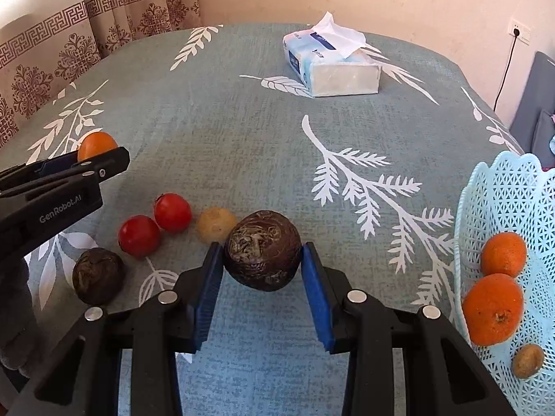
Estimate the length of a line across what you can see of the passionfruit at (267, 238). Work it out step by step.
Physical span ≈ 3.9 cm
Opposite edges: (249, 287), (277, 212)
Apparent span = √((277 − 249)² + (287 − 212)²) = 80 px
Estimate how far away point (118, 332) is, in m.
0.063
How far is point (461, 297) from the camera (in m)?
0.085
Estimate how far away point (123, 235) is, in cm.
14.9
